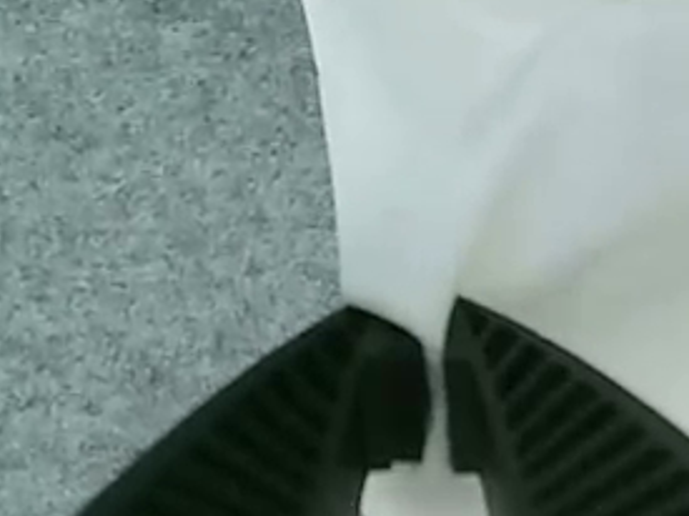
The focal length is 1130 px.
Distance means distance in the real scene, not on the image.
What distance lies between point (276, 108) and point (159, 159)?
0.029 metres

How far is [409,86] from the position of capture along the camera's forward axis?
0.573 feet

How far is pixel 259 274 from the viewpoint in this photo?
0.847ft

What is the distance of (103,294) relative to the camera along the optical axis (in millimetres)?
267

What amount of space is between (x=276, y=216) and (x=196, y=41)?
1.65 inches

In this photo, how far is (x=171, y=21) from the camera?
0.815 ft

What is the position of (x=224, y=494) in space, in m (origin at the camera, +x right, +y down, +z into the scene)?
(-0.010, 0.020, 0.100)

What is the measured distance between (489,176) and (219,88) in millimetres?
97

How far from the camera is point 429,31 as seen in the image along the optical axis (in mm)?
175

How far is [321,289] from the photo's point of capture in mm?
256

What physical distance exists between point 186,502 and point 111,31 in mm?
172

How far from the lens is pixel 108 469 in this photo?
27.8 cm

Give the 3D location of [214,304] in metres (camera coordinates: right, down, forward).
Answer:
(-0.029, 0.010, 0.262)

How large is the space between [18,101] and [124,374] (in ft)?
0.215

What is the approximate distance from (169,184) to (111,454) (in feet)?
0.214

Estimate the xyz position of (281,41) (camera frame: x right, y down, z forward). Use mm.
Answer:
(-14, -47, 244)

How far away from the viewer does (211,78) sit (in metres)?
0.250

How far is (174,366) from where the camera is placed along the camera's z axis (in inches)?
10.54
